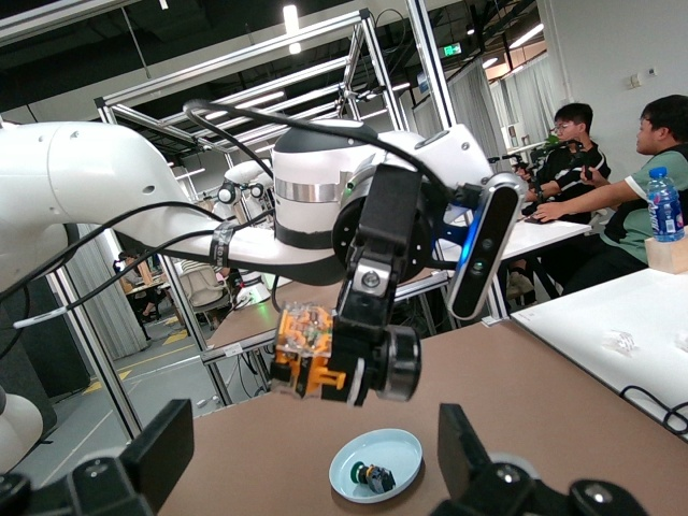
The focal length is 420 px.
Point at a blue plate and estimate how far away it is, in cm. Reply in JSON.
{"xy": [392, 448], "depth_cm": 83.4}
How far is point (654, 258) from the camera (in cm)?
126.2
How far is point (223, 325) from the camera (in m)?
2.274
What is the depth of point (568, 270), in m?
2.138
